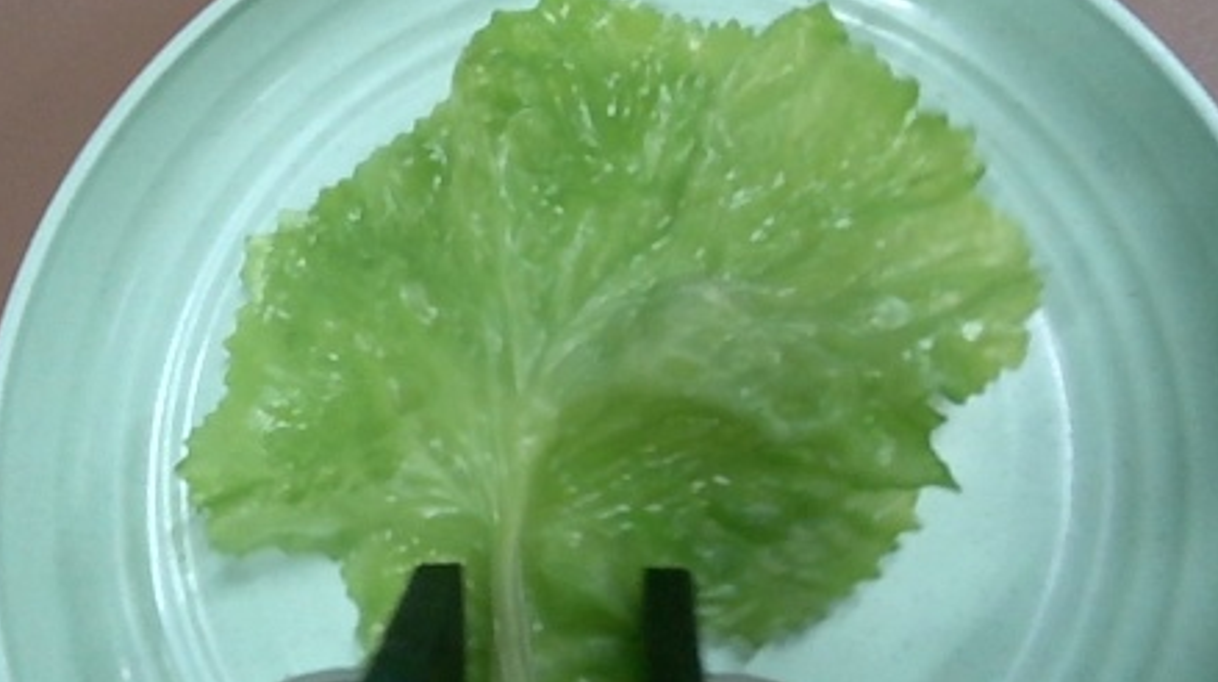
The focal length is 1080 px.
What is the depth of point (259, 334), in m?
0.175
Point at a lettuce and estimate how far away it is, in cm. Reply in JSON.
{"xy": [636, 284], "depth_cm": 16.4}
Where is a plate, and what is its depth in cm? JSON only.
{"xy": [1161, 500], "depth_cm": 15.7}
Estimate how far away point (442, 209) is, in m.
0.175
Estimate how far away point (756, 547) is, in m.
0.155
